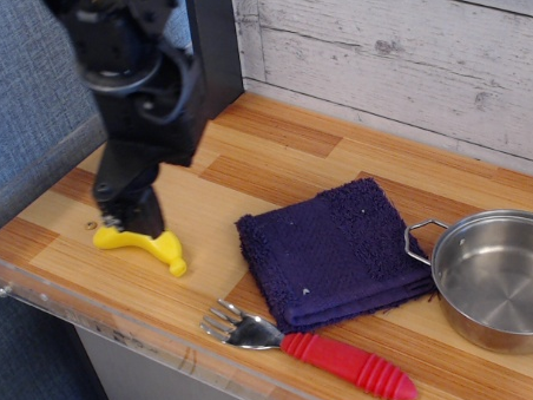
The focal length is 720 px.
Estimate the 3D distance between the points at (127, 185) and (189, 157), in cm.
7.9
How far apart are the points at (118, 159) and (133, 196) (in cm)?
2.0
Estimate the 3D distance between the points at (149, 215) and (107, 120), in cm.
5.4
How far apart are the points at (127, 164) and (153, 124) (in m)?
0.025
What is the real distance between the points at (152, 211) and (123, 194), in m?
0.024
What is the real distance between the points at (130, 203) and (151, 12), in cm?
10.4
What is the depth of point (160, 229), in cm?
41.4
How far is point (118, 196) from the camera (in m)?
0.373
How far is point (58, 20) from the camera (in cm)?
32.4
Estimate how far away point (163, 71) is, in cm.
34.3
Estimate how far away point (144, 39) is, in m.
0.332
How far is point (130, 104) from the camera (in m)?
0.349
